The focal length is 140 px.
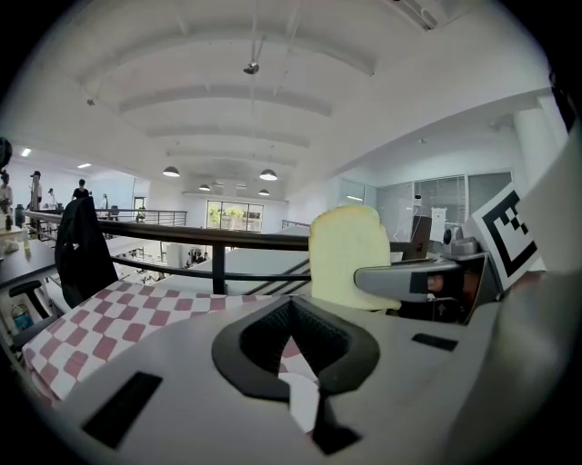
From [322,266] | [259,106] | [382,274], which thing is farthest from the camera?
[259,106]

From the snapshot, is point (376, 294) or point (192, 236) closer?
point (376, 294)

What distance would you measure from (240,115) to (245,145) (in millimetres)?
1215

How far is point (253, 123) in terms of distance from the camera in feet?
9.908

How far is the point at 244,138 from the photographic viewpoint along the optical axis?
352.5 centimetres

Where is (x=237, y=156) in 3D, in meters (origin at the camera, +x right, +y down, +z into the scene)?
(-1.868, -2.637, 4.282)

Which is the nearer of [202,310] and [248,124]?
[202,310]

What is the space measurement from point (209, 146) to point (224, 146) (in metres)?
0.526

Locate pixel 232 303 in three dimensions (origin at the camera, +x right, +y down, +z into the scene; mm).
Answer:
(-244, 301, 505)

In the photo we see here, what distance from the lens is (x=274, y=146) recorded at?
3.918 metres

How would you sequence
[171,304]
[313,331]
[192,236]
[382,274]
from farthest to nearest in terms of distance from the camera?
[192,236]
[171,304]
[382,274]
[313,331]

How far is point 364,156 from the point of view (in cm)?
184.1

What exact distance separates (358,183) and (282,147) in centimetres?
259.2

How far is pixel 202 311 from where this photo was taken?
16.66 inches

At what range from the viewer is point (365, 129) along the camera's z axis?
168.6cm

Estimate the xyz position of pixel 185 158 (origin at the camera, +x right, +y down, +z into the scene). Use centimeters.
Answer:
(-413.7, -286.4, 418.5)

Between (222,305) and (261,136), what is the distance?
437.3cm

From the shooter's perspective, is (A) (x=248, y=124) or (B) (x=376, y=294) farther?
(A) (x=248, y=124)

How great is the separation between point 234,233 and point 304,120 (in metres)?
3.591

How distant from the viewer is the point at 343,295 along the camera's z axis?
0.470ft

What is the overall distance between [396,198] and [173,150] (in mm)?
7321

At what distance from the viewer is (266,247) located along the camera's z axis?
0.659 meters

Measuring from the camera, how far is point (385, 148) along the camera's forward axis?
1.486m
